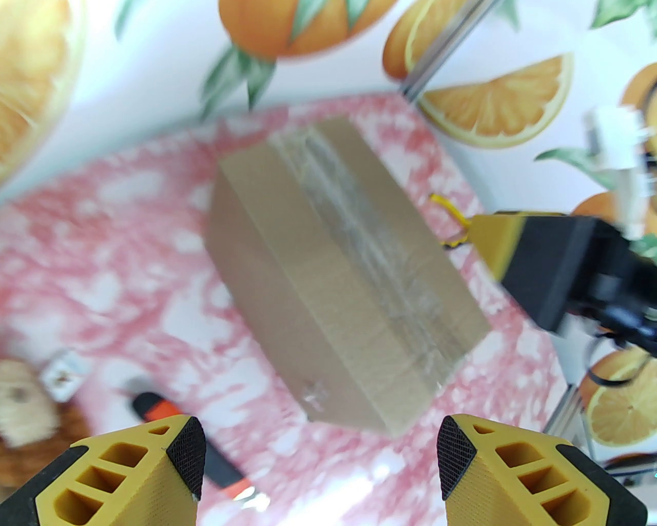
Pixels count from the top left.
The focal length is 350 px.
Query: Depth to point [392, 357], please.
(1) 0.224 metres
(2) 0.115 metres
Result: (1)
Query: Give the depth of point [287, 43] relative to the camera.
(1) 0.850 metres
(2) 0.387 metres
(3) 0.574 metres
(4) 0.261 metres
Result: (2)
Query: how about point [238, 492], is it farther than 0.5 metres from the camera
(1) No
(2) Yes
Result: (1)
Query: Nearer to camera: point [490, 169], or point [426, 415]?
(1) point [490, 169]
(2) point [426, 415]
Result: (2)
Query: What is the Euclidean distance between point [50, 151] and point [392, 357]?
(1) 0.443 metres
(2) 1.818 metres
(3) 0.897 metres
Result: (1)
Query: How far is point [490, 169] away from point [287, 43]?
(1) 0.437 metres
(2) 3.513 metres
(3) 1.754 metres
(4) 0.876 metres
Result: (1)
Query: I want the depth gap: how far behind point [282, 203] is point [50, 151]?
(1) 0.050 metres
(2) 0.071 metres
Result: (2)
